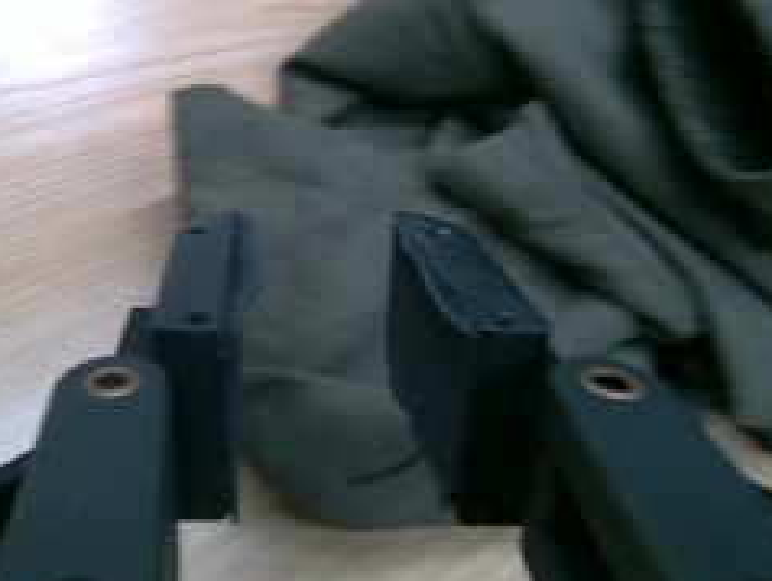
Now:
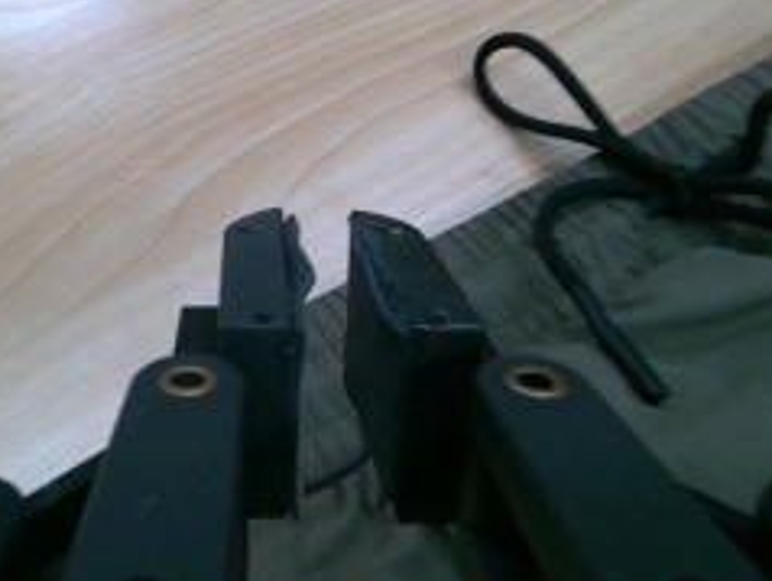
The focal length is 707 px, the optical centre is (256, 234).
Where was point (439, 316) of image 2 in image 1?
on the gripper
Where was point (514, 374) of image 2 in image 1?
on the gripper
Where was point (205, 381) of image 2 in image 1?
on the gripper
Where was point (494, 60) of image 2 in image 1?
out of view
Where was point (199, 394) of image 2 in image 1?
on the gripper
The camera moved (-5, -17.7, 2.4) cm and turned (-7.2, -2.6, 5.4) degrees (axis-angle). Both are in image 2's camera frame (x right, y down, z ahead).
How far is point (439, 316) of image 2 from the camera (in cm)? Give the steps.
In image 1: it moves with the camera, so can't triangulate
Depth by eye: about 7.8 cm
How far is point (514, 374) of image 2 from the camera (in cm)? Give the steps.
In image 1: it moves with the camera, so can't triangulate
Depth by eye: about 7.2 cm
